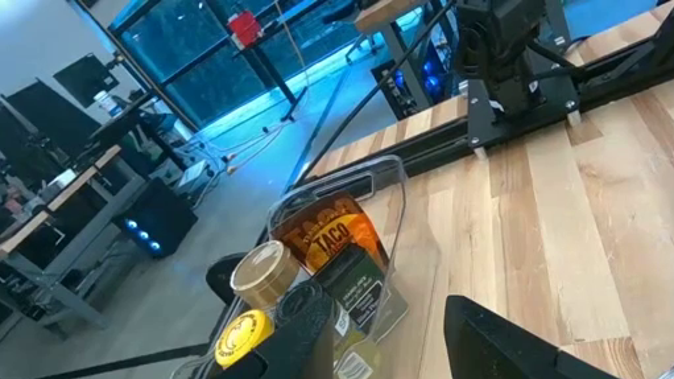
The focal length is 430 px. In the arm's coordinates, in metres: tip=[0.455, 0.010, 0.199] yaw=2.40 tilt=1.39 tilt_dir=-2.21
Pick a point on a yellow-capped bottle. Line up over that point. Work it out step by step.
Yellow-capped bottle: pixel (242, 336)
Going straight down, the gripper lands: below the picture
Offset right in the picture ~ -0.156 m
Offset up in the picture ~ 0.144 m
Picture right, in the arm's axes = (cos(yaw), sin(yaw)) = (cos(2.40), sin(2.40)) = (-0.737, 0.675)
Picture up, in the arm's axes = (-sin(yaw), cos(yaw)) = (-0.675, -0.737)
Move = offset right * picture right + offset up * picture up = -0.156 * (-0.737, 0.675) + 0.144 * (-0.675, -0.737) = (0.018, -0.211) m
Target = tip + move = (0.455, 0.010) + (0.018, -0.211) = (0.473, -0.201) m
Distance to move = sqrt(0.018**2 + (-0.211)**2) = 0.212 m
Already lined up (within 0.02 m)? 0.212 >= 0.02, so no
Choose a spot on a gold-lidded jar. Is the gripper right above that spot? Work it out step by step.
Gold-lidded jar: pixel (261, 270)
Going straight down, the gripper lands: below the picture
Offset right in the picture ~ -0.151 m
Offset up in the picture ~ 0.217 m
Picture right, in the arm's axes = (cos(yaw), sin(yaw)) = (cos(2.40), sin(2.40)) = (-0.737, 0.675)
Picture up, in the arm's axes = (-sin(yaw), cos(yaw)) = (-0.675, -0.737)
Move = offset right * picture right + offset up * picture up = -0.151 * (-0.737, 0.675) + 0.217 * (-0.675, -0.737) = (-0.035, -0.262) m
Target = tip + move = (0.455, 0.010) + (-0.035, -0.262) = (0.420, -0.252) m
Distance to move = sqrt((-0.035)**2 + (-0.262)**2) = 0.264 m
Lined up (within 0.02 m)? 0.264 >= 0.02, so no
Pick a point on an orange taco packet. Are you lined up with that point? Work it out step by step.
Orange taco packet: pixel (333, 238)
Going straight down, the gripper lands: below the picture
Offset right in the picture ~ -0.101 m
Offset up in the picture ~ 0.267 m
Picture right, in the arm's axes = (cos(yaw), sin(yaw)) = (cos(2.40), sin(2.40)) = (-0.737, 0.675)
Picture up, in the arm's axes = (-sin(yaw), cos(yaw)) = (-0.675, -0.737)
Move = offset right * picture right + offset up * picture up = -0.101 * (-0.737, 0.675) + 0.267 * (-0.675, -0.737) = (-0.106, -0.265) m
Target = tip + move = (0.455, 0.010) + (-0.106, -0.265) = (0.349, -0.255) m
Distance to move = sqrt((-0.106)**2 + (-0.265)**2) = 0.285 m
Lined up (within 0.02 m)? 0.285 >= 0.02, so no
